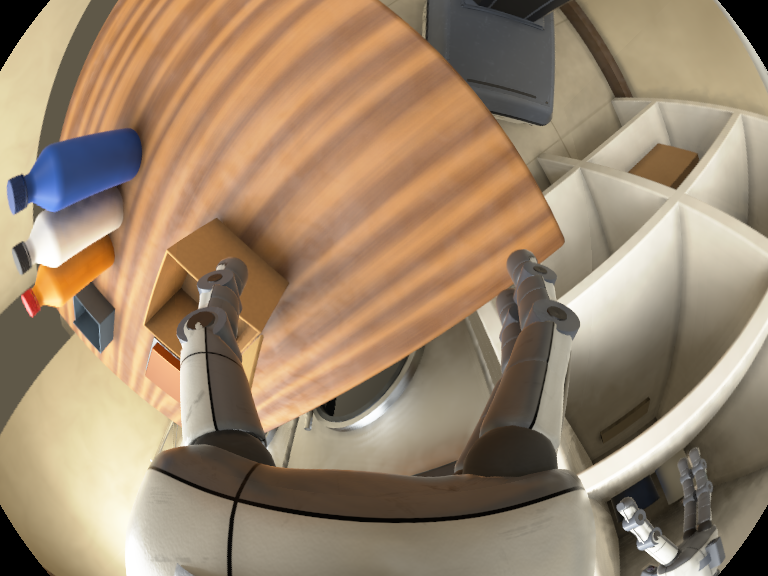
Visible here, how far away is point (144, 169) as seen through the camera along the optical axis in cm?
23.5

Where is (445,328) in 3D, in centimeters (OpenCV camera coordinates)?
(8.7, 5.7, 36.5)

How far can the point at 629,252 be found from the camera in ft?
1.255

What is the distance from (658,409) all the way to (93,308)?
7.914 feet

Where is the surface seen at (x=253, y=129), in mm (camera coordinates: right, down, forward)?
(-142, -172, 229)

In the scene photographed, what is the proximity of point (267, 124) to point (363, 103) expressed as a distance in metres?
0.105

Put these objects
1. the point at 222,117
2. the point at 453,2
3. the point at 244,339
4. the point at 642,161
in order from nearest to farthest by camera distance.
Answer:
the point at 222,117
the point at 244,339
the point at 453,2
the point at 642,161

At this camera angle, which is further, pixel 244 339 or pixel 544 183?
pixel 544 183

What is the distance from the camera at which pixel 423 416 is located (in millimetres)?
526

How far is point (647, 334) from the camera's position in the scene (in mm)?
504

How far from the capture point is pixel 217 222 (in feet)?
0.904

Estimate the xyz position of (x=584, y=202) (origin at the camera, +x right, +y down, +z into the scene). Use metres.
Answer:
(0.717, -0.306, 0.728)

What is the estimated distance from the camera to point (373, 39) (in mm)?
183

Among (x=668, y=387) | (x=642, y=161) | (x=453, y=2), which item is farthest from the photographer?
(x=668, y=387)

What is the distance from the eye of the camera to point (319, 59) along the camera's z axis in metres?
0.193

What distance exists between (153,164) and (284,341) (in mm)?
329

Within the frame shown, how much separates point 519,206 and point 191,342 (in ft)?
1.052

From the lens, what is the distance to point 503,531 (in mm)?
20

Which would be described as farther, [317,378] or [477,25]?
[477,25]

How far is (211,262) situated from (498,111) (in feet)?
3.029

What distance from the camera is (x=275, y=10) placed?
0.154 metres

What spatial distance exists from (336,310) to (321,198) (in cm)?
14.9

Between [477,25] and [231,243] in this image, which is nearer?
[231,243]
